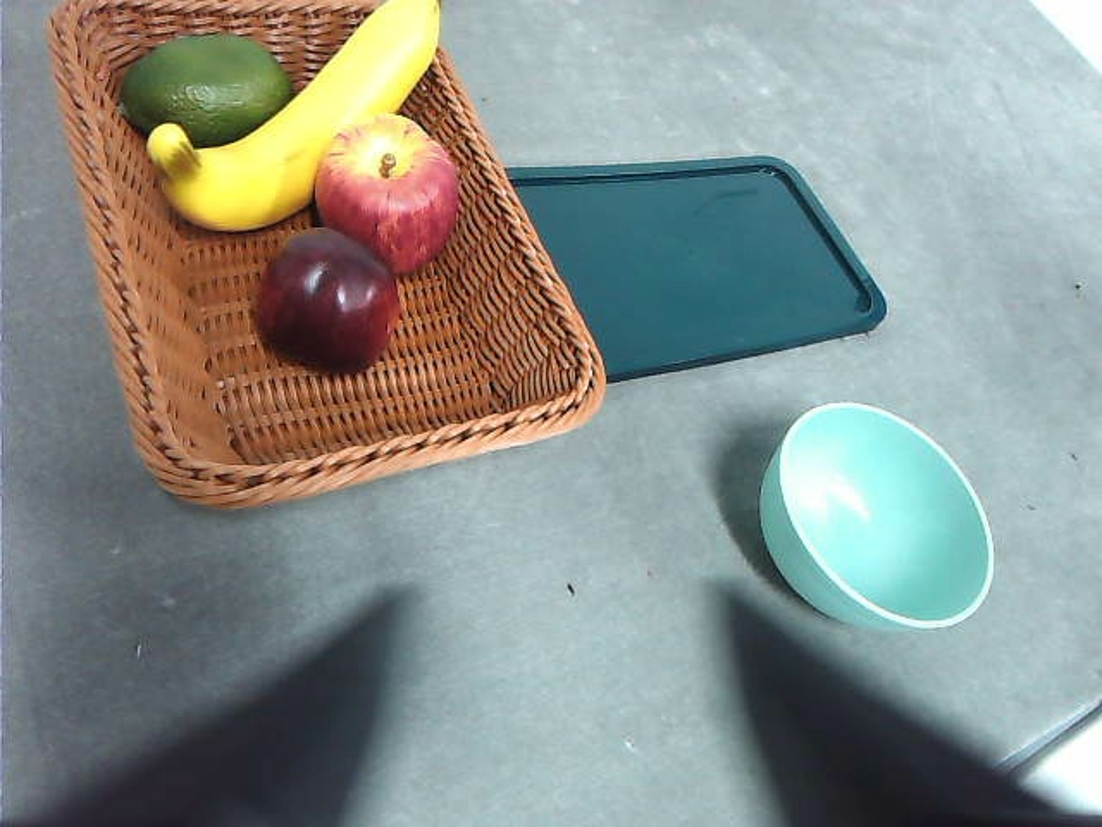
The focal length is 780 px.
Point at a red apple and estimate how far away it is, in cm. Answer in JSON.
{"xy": [388, 192], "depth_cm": 36.7}
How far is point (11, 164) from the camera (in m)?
0.396
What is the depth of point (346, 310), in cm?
33.6
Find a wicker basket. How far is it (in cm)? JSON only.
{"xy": [519, 285], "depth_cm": 39.6}
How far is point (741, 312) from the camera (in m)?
0.508
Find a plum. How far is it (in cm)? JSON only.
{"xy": [329, 298], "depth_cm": 33.3}
